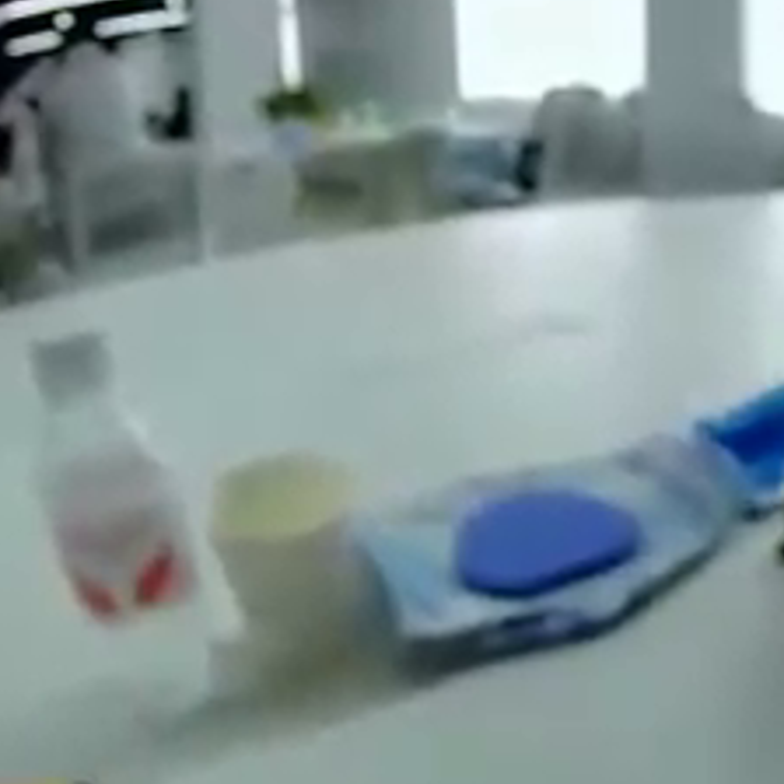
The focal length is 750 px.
1. If a person looks straight into the lens, is the cup at (285, 554) on their right side relative to the bottle at (117, 512)?
No
2. Which direction, right or left, should a viewer glance to move from the cup at (285, 554) over to the bottle at (117, 512) in this picture?
Left
